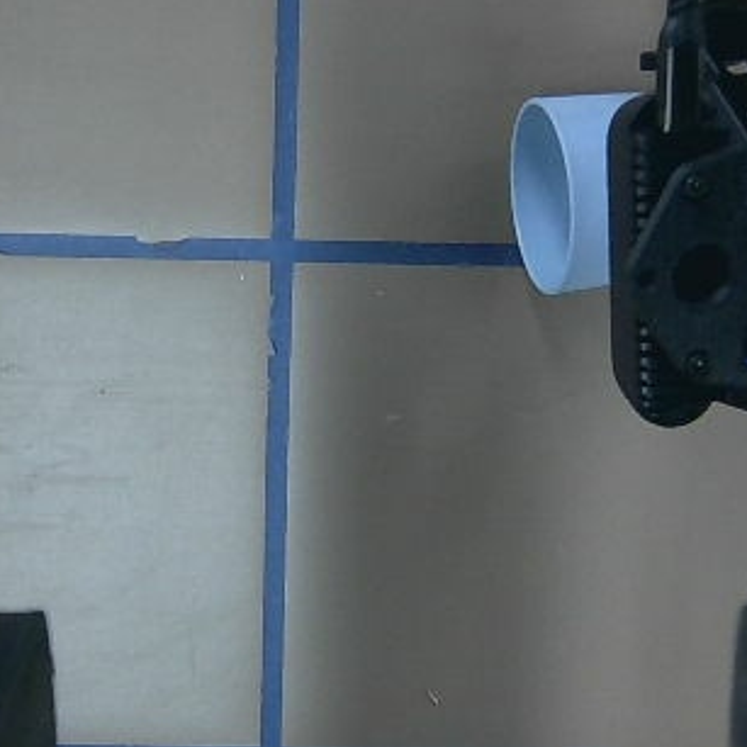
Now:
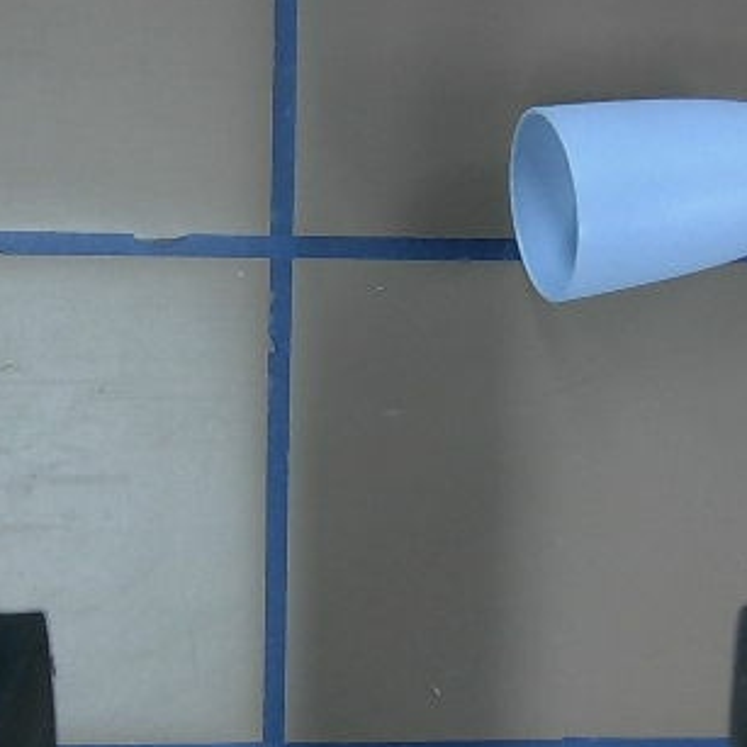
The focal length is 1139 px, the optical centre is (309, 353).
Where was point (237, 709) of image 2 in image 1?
[235, 713]
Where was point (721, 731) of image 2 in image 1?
[725, 743]
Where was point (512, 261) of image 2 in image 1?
[515, 266]
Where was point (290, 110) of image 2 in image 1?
[292, 115]
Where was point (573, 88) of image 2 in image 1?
[576, 82]
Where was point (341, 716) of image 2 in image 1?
[340, 723]
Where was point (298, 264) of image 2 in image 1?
[299, 267]
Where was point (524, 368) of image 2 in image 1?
[526, 374]
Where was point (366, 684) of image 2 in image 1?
[365, 691]
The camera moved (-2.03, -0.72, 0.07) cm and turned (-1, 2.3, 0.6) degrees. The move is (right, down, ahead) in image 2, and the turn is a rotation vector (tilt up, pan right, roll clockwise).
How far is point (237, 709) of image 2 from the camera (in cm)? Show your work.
Same point in image 1: (235, 713)
Lens distortion: small
With the camera's turn undone = (235, 713) rotated by (1, -2.3, -0.6) degrees = (193, 693)
Parallax in x = 193 − 237 = -44 px
Pixels from centre = 193 − 309 = -116 px
Depth = (focal length × move right − pixels from centre × move ahead) ÷ parallax = (1139 × (-2.03) − (-116) × 0.07) ÷ (-44) = (-2312.17 − (-8.12)) ÷ (-44) = -2304.05 ÷ (-44) = 52.4 cm
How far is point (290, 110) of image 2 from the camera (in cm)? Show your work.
Same point in image 1: (292, 115)
Lens distortion: small
With the camera's turn undone = (292, 115) rotated by (1, -2.3, -0.6) degrees = (243, 94)
Parallax in x = 243 − 290 = -47 px
Pixels from centre = 243 − 309 = -66 px
Depth = (focal length × move right − pixels from centre × move ahead) ÷ parallax = (1139 × (-2.03) − (-66) × 0.07) ÷ (-47) = (-2312.17 − (-4.62)) ÷ (-47) = -2307.55 ÷ (-47) = 49.1 cm
